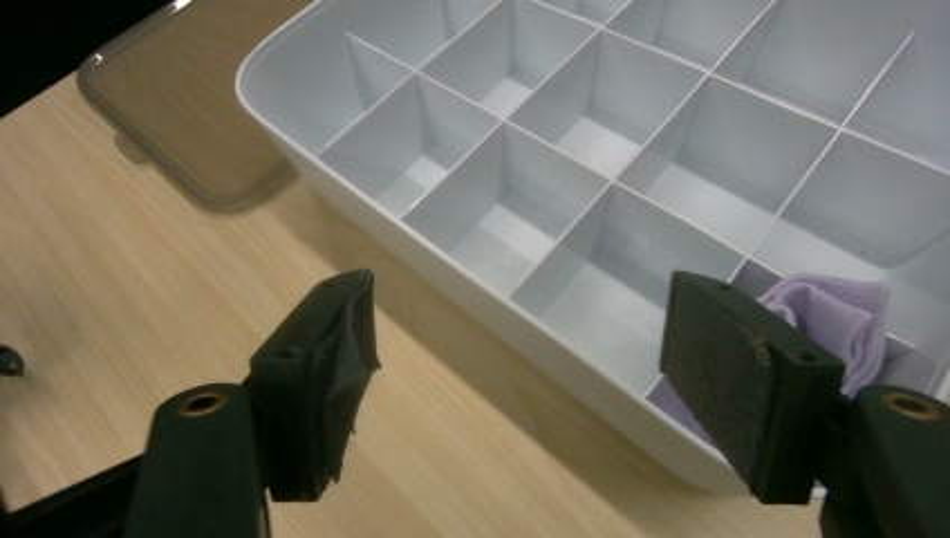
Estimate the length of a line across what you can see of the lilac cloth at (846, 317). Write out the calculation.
Actual span ~ 4.2 cm
Opposite edges: (806, 274), (883, 357)
Span in pixels = sqrt((883 - 806)**2 + (357 - 274)**2) = 113 px
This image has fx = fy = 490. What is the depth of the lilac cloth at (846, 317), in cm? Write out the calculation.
Depth = focal length * actual span / span in pixels = 490 * 4.2 / 113 = 18.2 cm
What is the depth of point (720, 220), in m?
0.251
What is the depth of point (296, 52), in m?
0.266
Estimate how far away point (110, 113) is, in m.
0.362
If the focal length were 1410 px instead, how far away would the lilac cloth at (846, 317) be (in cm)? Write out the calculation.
Depth = focal length * actual span / span in pixels = 1410 * 4.2 / 113 = 52.4 cm
